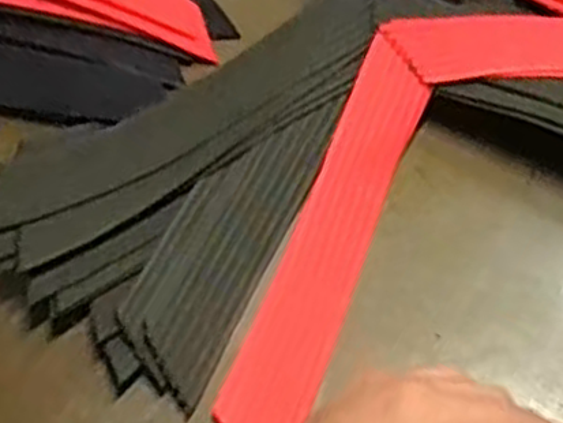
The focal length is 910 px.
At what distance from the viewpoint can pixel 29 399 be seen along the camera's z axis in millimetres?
381

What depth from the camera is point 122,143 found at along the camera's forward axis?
421mm

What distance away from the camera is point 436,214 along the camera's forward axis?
423 mm

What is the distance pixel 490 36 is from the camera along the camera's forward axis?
43.1 cm

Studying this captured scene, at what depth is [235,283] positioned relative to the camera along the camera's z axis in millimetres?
401

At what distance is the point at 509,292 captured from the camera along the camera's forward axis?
40.2 centimetres

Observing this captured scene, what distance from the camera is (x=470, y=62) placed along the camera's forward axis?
1.401 feet

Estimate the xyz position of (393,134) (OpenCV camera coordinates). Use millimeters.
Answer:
(53, -36, 426)

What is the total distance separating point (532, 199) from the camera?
1.406 feet

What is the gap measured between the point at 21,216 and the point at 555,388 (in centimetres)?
23.5

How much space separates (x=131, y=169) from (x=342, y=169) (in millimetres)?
95

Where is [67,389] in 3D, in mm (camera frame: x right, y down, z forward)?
(-86, 72, 382)

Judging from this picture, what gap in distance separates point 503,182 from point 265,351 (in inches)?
5.65

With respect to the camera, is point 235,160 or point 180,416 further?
point 235,160

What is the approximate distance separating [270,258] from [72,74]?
146 millimetres

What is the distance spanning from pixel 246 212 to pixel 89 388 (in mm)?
100

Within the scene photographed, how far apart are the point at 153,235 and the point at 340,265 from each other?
8.3 cm

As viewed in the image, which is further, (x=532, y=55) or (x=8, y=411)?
(x=532, y=55)

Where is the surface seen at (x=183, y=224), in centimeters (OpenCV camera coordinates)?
(-4.3, 0.6, 41.0)

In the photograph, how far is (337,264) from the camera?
407 mm

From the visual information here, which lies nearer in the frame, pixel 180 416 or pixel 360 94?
pixel 180 416
